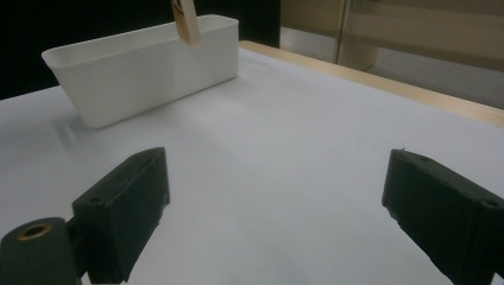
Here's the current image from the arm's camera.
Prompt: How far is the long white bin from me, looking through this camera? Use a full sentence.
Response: From the viewpoint of this photo, the long white bin is 34.5 cm away.

